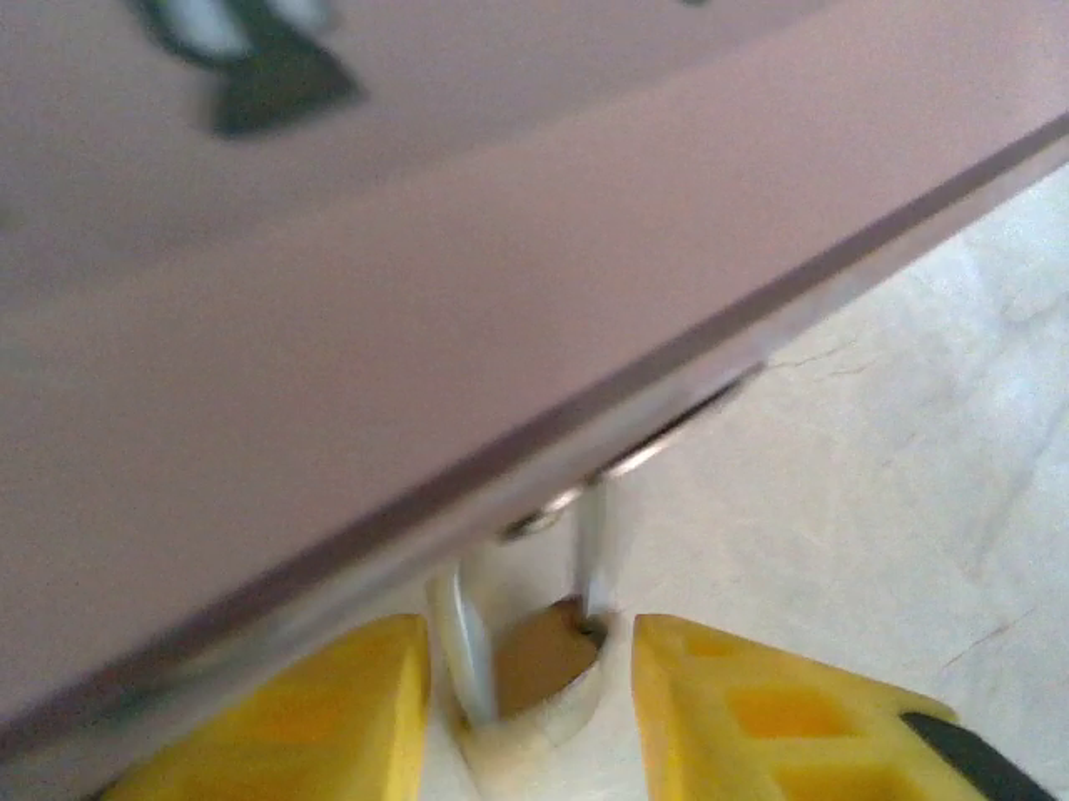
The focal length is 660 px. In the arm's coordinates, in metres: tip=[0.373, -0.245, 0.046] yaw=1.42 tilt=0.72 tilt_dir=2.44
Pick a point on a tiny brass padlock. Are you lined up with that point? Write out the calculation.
Tiny brass padlock: at (538, 664)
Spot straight below the gripper: (478, 624)
Error right in the picture ≈ 0.010 m
Error up in the picture ≈ -0.008 m
Picture right, in the arm's axes = (cos(yaw), sin(yaw)) = (cos(1.42), sin(1.42)) = (0.150, 0.989)
Picture up, in the arm's axes = (-sin(yaw), cos(yaw)) = (-0.989, 0.150)
Move = error right × picture right + error up × picture up = 0.010 × (0.150, 0.989) + (-0.008) × (-0.989, 0.150) = (0.009, 0.009) m
New position = tip + move = (0.373, -0.245) + (0.009, 0.009) = (0.382, -0.236) m
Length of the move = √(0.009² + 0.009²) = 0.013 m
Lined up (within 0.02 m)? 0.013 < 0.02, so yes
